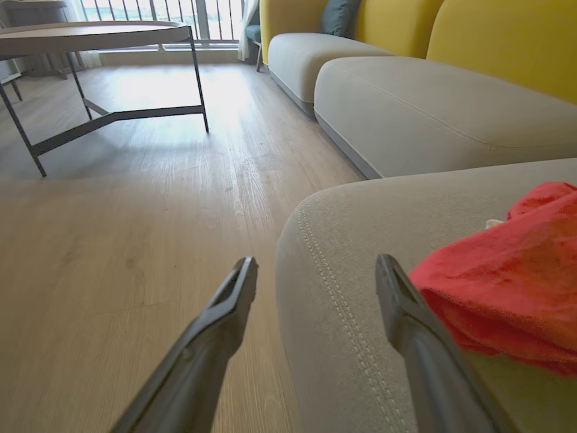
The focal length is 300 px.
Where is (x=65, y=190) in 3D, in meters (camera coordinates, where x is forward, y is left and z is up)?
(1.072, 0.769, 0.089)

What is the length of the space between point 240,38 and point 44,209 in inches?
106.54

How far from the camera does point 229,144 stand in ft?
4.488

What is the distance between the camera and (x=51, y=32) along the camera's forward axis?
99.5 centimetres

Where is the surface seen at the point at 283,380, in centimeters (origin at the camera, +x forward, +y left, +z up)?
(52.6, 0.8, -29.1)

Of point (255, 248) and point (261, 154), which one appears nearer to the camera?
point (255, 248)

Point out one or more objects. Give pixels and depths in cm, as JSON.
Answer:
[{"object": "round table", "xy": [73, 36], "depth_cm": 91.2}, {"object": "seat", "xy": [350, 240], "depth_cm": 29.3}]

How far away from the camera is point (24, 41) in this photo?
89.4 centimetres

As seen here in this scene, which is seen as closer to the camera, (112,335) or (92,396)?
(92,396)

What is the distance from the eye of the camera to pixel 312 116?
5.218ft

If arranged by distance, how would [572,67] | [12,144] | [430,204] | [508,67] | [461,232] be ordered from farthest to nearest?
[12,144]
[508,67]
[572,67]
[430,204]
[461,232]

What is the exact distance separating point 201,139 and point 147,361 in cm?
106.6

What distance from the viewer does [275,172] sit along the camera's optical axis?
1.151 metres

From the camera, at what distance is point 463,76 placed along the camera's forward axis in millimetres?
898

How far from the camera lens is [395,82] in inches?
34.81

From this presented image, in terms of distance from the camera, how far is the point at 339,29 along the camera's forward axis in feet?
6.510

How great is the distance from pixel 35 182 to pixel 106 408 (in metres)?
0.977

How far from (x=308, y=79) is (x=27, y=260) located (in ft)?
4.361
